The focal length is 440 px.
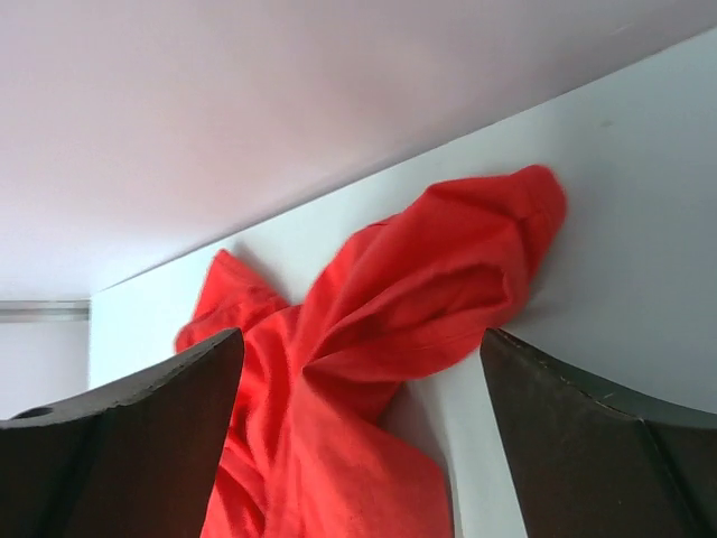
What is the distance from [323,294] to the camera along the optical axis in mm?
252

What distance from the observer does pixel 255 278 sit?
324 millimetres

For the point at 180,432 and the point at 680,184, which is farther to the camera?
the point at 680,184

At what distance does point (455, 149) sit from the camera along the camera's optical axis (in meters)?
0.206

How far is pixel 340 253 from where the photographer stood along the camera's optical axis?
9.77 inches

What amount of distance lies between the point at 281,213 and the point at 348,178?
7.8 cm

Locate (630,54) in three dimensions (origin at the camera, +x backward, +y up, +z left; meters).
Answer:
(-0.153, 0.077, -0.094)

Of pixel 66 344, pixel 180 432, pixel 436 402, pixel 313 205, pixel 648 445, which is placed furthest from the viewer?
pixel 66 344

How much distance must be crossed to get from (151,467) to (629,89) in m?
0.183

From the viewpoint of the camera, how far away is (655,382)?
0.142 m

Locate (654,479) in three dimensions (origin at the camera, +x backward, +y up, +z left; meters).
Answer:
(-0.066, -0.032, -0.044)

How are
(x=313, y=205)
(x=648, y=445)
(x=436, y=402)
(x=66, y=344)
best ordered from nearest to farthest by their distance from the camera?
(x=648, y=445), (x=436, y=402), (x=313, y=205), (x=66, y=344)

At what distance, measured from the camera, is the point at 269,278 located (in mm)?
316

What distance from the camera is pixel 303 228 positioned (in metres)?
0.293

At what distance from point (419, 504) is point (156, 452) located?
0.141 meters

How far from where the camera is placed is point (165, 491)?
90 mm

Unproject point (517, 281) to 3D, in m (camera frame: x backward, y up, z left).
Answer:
(-0.168, -0.004, -0.059)

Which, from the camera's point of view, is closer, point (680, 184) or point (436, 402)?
point (680, 184)

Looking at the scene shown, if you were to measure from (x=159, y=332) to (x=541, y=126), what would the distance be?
43.0 centimetres

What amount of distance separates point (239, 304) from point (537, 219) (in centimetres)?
22.2

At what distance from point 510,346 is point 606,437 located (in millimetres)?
42

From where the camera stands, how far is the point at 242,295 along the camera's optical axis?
31.9 centimetres
